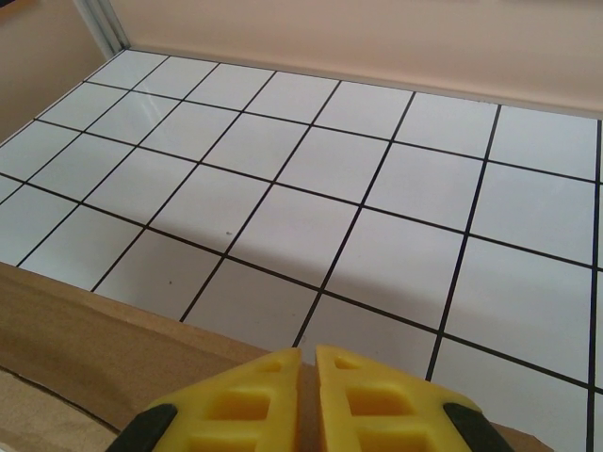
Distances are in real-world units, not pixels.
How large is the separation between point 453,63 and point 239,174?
29.8 centimetres

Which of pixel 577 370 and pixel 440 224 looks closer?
pixel 577 370

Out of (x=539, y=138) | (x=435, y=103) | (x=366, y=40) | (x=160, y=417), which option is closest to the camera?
(x=160, y=417)

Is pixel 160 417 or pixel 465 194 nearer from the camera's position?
pixel 160 417

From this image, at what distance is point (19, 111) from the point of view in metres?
0.561

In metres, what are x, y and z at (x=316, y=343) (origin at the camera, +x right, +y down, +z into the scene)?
(0.012, 0.089, 0.291)

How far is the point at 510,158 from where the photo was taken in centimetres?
38.1

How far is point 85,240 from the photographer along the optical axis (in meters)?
0.386

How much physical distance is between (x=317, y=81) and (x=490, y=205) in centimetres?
28.4

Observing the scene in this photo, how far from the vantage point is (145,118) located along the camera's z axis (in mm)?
506

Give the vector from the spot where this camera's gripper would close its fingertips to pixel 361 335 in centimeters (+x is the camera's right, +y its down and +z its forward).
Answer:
(4.5, 4.8, 19.7)

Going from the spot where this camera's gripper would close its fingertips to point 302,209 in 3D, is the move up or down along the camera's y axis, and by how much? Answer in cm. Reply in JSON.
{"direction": "up", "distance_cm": 5.5}

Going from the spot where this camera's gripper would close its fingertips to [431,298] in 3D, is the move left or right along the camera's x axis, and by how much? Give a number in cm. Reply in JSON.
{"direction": "right", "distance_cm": 10.3}

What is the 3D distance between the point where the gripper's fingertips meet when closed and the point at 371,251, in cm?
25.0

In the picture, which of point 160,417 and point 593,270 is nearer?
point 160,417

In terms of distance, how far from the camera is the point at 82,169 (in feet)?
1.501

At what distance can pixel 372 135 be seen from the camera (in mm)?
428

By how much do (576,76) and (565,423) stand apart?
36.8 cm

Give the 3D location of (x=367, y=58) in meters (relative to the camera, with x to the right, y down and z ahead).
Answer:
(0.091, -0.232, 0.503)

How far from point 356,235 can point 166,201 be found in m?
0.210

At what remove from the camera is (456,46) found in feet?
1.450

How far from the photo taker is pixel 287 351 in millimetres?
86

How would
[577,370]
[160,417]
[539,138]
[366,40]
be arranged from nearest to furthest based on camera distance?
1. [160,417]
2. [577,370]
3. [539,138]
4. [366,40]

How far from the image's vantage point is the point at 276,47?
553mm

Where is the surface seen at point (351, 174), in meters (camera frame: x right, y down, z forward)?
(0.054, -0.058, 0.394)

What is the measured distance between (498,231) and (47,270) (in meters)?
0.434

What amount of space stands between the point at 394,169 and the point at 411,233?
8.4cm
